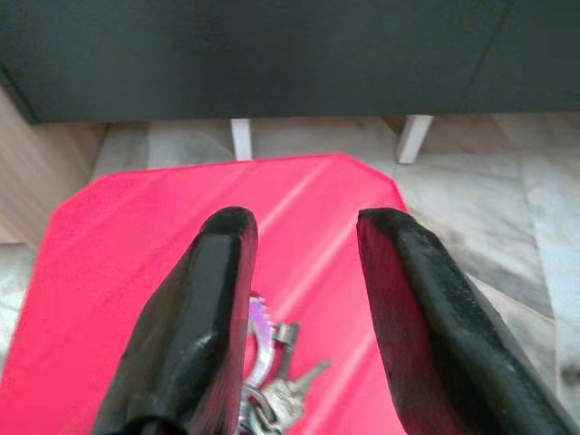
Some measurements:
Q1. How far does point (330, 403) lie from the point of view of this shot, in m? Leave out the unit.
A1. 0.181

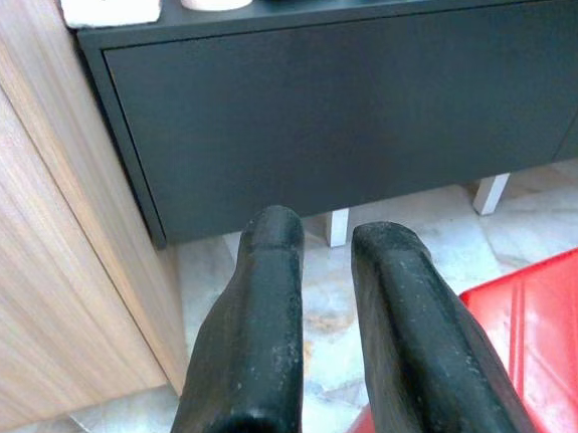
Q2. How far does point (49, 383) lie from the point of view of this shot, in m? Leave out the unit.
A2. 0.535

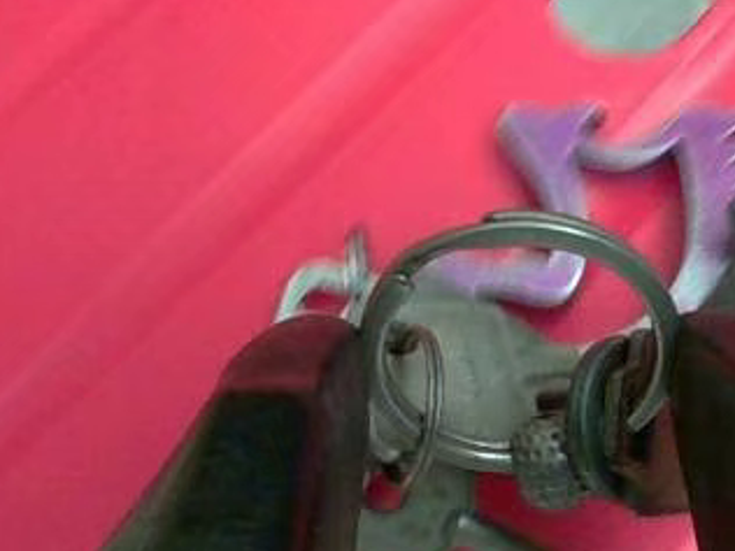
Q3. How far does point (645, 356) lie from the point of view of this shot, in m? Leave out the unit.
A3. 0.109

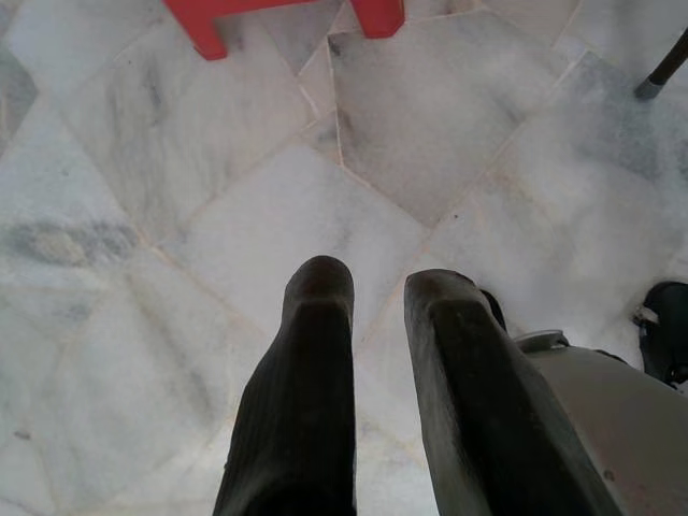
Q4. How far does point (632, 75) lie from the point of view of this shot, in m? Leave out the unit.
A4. 0.586

